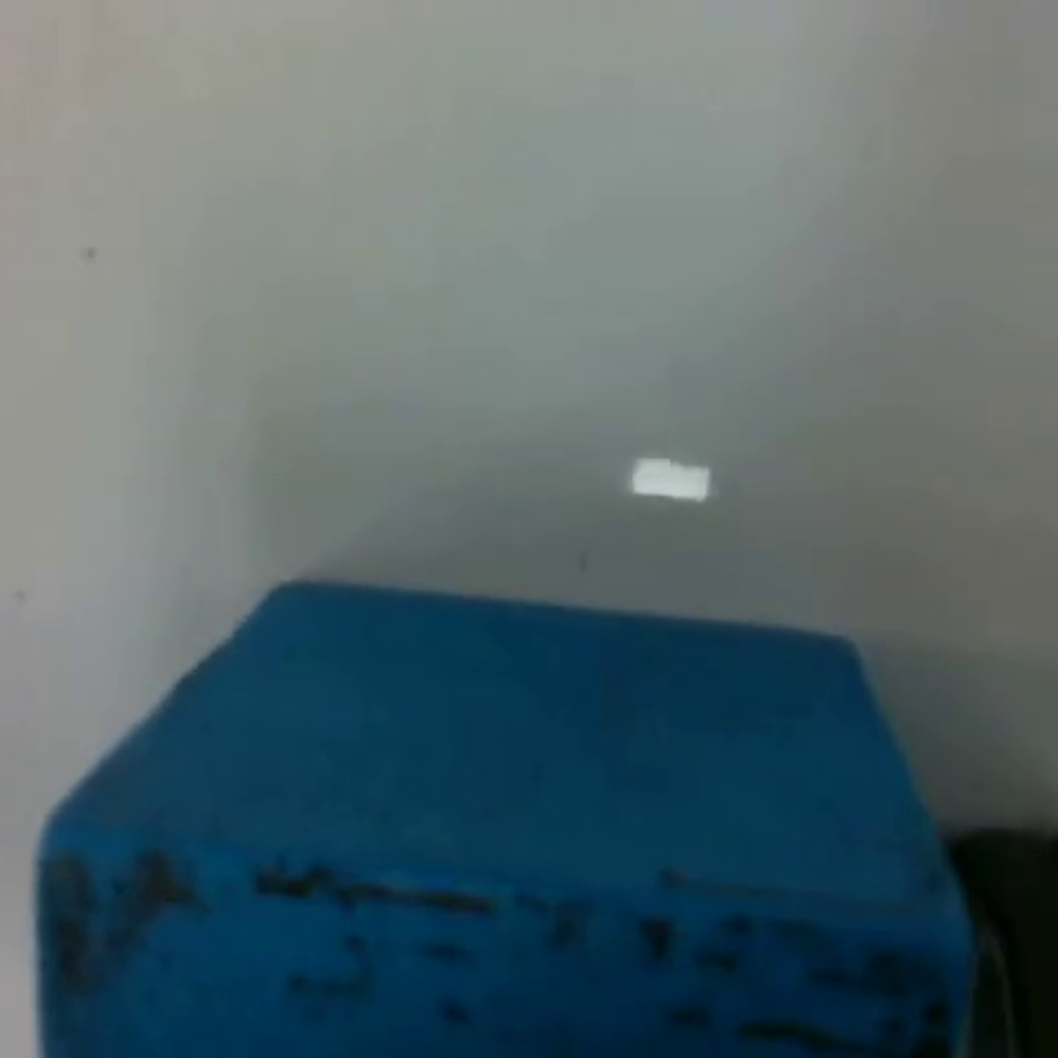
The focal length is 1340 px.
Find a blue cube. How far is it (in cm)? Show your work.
Location: (413, 825)
Edge pixels: (51, 821), (929, 821)
Size in the image = 929 - 51 = 878 px
Physical size ≈ 5.5 cm
Distance = focal length · physical size / size in the image = 1340 · 5.5 / 878 = 8.4 cm
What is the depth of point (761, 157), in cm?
11.1
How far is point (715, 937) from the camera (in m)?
0.08
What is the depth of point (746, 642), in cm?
11.7
